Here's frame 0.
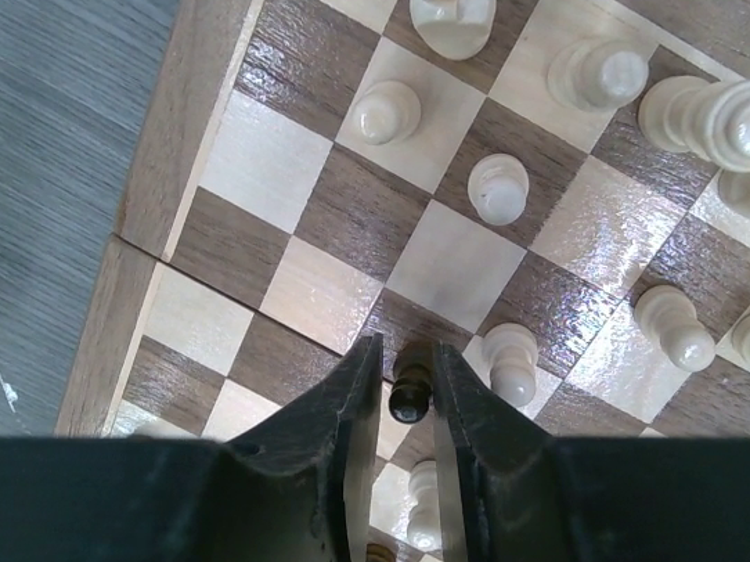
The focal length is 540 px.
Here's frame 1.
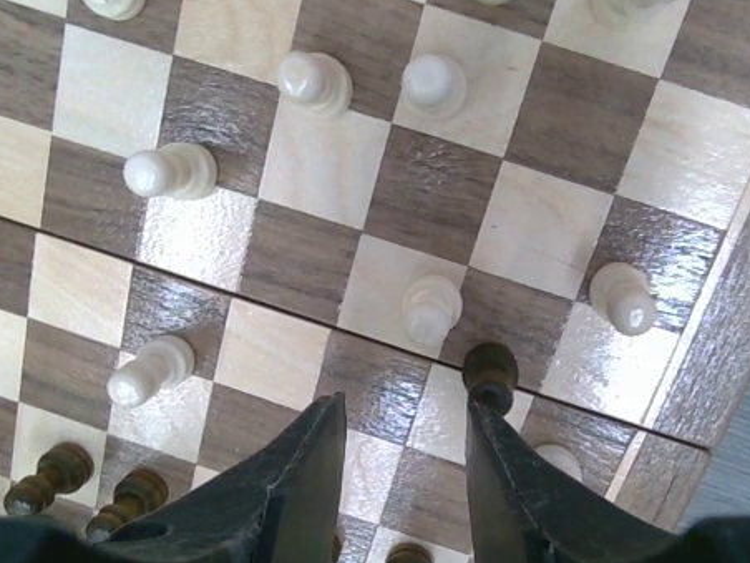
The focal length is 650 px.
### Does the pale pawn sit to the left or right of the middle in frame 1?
left

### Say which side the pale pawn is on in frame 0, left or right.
right

